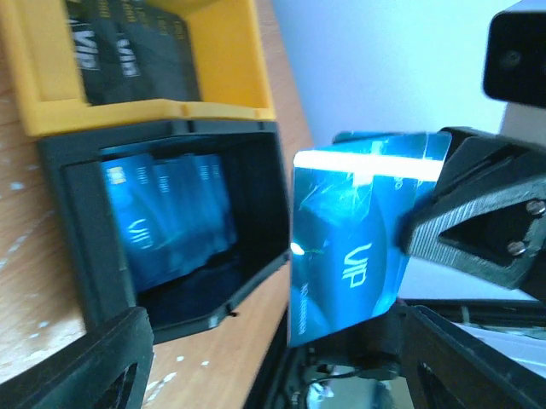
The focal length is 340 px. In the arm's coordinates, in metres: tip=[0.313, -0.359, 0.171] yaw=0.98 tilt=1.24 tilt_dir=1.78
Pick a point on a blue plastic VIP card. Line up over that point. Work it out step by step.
Blue plastic VIP card: pixel (355, 187)
Spot straight below the gripper: left of the image
Offset right in the image ≈ 0.022 m
Offset up in the image ≈ 0.047 m
Image right, in the arm's axes = (cos(yaw), sin(yaw)) = (cos(0.98), sin(0.98)) = (0.557, 0.830)
Image up, in the arm's axes = (-sin(yaw), cos(yaw)) = (-0.830, 0.557)
Move = offset right × image right + offset up × image up = 0.022 × (0.557, 0.830) + 0.047 × (-0.830, 0.557) = (-0.027, 0.044) m
New position = tip + move = (0.313, -0.359) + (-0.027, 0.044) = (0.286, -0.315) m
Length of the move = √((-0.027)² + 0.044²) = 0.052 m
Already lined up (within 0.02 m)? 0.052 ≥ 0.02, so no
